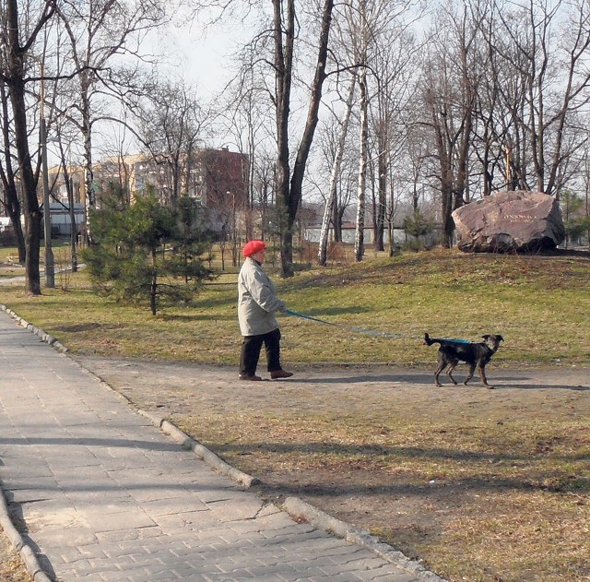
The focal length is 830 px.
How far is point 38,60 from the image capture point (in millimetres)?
25312

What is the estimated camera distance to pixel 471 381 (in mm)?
10641

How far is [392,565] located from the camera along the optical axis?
4520mm

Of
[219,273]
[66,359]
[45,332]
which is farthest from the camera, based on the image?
[219,273]

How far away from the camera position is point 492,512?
525 centimetres

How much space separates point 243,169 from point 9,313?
49180 mm

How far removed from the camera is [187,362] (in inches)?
494

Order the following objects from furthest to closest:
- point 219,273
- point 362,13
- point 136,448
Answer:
point 362,13
point 219,273
point 136,448

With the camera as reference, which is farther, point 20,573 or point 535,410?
point 535,410

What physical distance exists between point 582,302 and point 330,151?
46.2m

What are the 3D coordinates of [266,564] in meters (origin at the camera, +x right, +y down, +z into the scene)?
(-0.16, 1.52, 4.61)

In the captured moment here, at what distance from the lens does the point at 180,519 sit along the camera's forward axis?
5.36 metres

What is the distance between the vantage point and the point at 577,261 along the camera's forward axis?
67.4 feet

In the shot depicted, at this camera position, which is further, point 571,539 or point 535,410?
point 535,410

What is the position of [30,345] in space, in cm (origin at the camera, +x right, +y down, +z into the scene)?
(-462, 95, 1448)

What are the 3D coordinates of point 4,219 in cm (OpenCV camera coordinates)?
(-2709, -670, 7706)

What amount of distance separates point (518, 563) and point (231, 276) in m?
27.3

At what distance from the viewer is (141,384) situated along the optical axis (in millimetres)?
10406

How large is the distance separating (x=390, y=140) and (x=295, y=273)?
1450 cm

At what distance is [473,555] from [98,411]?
509 centimetres

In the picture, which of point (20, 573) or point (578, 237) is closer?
point (20, 573)

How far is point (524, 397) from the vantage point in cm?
934

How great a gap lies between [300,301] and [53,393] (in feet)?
34.1
